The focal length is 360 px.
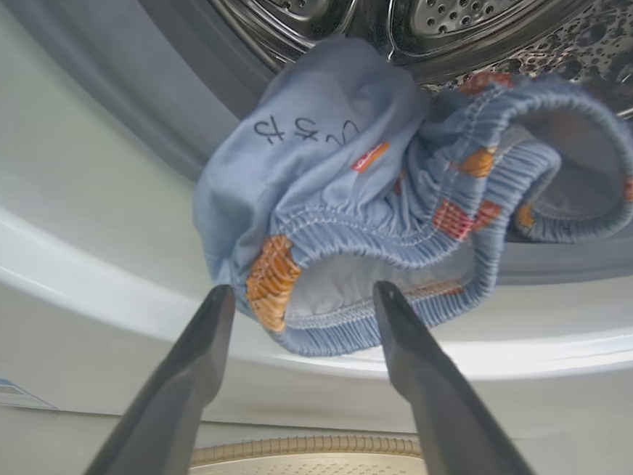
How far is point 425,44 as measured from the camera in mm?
356

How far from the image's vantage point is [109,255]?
0.464 ft

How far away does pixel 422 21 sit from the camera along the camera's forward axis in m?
0.340

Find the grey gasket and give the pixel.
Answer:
[160, 86]

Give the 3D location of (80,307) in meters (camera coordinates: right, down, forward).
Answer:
(-0.096, 0.029, 0.139)

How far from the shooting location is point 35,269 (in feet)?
0.425

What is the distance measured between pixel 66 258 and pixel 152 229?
0.039 m

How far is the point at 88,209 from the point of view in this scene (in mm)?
121

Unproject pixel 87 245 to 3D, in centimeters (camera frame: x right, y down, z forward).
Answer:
(-9.0, 0.3, 13.5)

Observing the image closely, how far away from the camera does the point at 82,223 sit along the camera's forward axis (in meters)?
0.126

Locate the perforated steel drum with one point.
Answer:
(472, 4)

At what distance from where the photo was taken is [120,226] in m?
0.130

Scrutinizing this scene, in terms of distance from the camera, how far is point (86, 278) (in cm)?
14.3

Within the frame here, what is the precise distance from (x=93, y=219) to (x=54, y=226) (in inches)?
0.60
